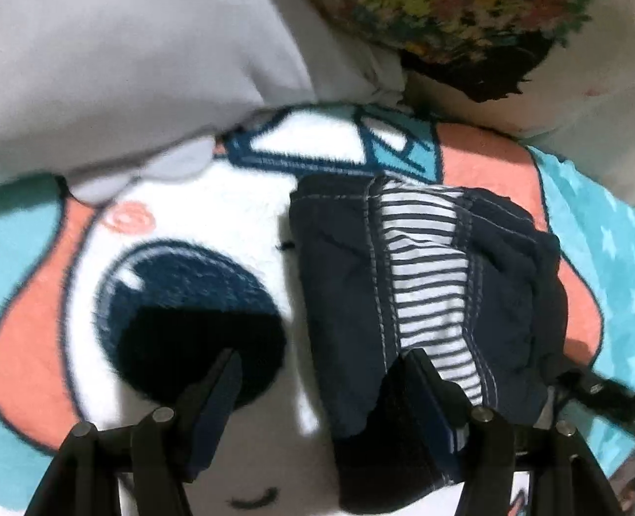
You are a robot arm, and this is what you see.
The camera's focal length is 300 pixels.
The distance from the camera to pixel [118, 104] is 101 mm.
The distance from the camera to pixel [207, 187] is 165 mm.
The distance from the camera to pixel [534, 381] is 121 mm.
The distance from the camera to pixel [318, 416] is 133 mm.
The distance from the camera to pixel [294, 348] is 144 mm.
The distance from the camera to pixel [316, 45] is 145 mm.
